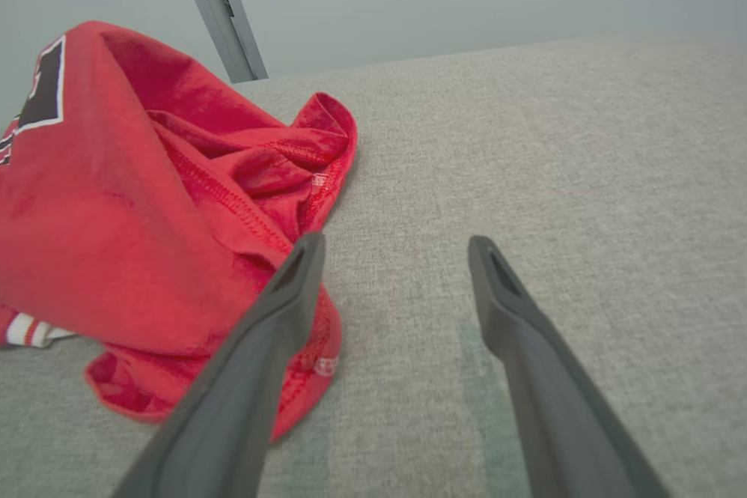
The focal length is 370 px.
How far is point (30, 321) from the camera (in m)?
0.138
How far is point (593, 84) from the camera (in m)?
0.244
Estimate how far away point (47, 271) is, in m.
0.133
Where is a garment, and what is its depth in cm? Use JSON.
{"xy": [120, 225], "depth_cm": 13.7}
